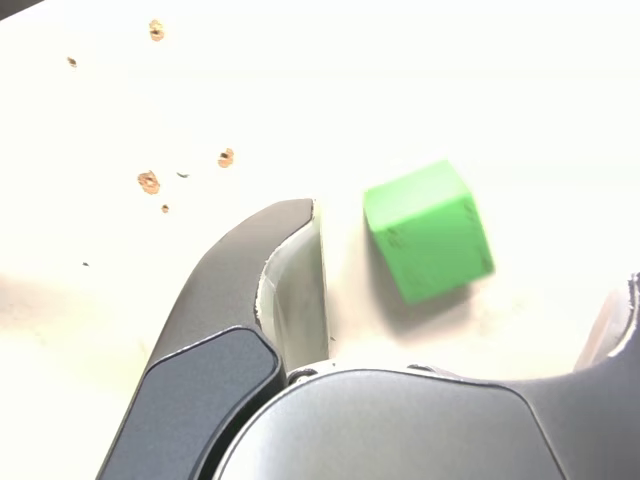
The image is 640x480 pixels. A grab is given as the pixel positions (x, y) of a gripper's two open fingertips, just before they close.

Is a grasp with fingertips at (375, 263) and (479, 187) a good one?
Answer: Yes

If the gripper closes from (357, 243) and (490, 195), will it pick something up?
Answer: Yes

